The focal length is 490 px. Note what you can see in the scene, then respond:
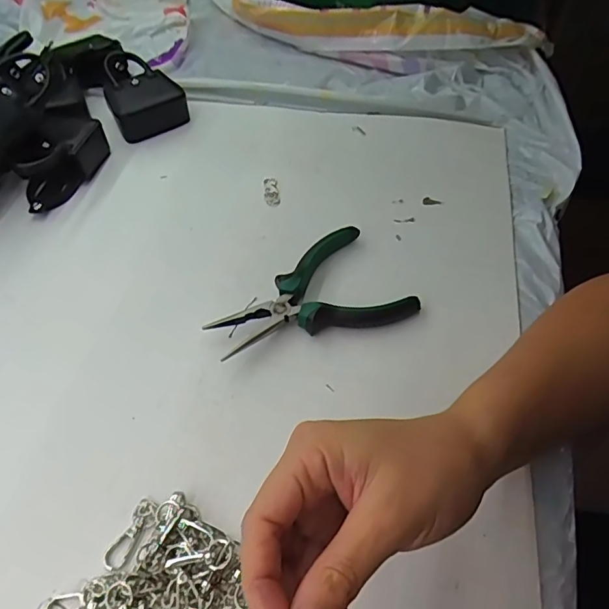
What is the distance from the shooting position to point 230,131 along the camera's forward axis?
51.6 cm

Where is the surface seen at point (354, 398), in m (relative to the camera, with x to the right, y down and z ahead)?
(0.035, 0.066, 0.341)

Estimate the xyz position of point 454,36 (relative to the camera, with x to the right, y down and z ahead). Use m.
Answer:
(0.170, -0.303, 0.551)

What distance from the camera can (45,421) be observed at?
0.34 metres

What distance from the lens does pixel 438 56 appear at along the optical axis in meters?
0.57

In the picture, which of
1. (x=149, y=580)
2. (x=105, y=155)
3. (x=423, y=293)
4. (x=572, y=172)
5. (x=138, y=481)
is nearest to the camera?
(x=149, y=580)

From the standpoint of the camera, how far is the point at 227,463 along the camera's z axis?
315 millimetres

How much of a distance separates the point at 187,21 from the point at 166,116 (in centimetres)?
23.8

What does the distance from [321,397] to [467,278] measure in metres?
0.17

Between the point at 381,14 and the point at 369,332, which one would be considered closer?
the point at 369,332

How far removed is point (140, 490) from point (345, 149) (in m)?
0.37

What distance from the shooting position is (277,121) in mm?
526

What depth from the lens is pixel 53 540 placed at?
290mm

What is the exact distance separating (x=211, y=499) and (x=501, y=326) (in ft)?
0.81

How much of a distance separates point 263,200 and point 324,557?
1.120ft

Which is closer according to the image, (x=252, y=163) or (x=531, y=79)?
(x=252, y=163)

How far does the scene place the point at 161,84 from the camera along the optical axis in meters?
0.52

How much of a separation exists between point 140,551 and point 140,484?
1.69 inches

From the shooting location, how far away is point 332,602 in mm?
174

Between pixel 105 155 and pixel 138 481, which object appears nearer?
pixel 138 481

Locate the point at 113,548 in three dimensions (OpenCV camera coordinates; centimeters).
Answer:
(-11.0, 14.1, 28.2)

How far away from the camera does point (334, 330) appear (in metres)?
0.36

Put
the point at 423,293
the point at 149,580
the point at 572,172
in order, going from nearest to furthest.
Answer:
the point at 149,580, the point at 423,293, the point at 572,172
